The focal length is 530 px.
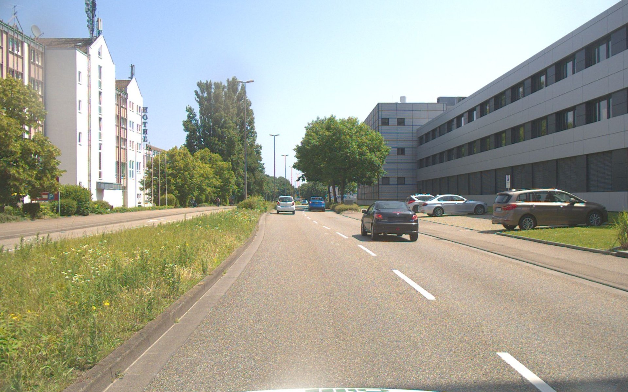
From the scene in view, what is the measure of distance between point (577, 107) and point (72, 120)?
47617 mm

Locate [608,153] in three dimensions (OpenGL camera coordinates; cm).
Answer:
(1681, 221, -3067)

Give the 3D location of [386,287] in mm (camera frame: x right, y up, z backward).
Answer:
(1158, -1554, -9115)

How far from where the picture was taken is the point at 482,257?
45.8 ft

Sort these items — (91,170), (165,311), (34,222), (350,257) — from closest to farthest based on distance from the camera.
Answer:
(165,311), (350,257), (34,222), (91,170)

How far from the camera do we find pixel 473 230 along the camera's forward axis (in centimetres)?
2359

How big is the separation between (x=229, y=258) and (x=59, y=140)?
50.5m

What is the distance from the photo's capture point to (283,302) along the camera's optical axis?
7818 millimetres

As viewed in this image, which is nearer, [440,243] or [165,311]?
[165,311]

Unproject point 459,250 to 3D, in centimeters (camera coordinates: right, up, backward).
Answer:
(422, -164, -1590)

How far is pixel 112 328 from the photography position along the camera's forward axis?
5.09m

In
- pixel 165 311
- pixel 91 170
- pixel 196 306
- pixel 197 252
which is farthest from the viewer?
pixel 91 170

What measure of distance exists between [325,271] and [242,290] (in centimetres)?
269

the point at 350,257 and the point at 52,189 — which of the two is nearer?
the point at 350,257

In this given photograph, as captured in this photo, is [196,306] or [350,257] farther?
[350,257]

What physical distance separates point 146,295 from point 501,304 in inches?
197

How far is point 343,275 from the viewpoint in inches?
415

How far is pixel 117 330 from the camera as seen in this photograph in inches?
203

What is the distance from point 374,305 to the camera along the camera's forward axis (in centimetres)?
759

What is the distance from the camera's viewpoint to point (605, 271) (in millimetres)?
10788

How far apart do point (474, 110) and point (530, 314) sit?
50.5 metres

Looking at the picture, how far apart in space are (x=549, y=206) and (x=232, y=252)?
46.4ft

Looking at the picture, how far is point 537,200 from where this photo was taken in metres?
21.2
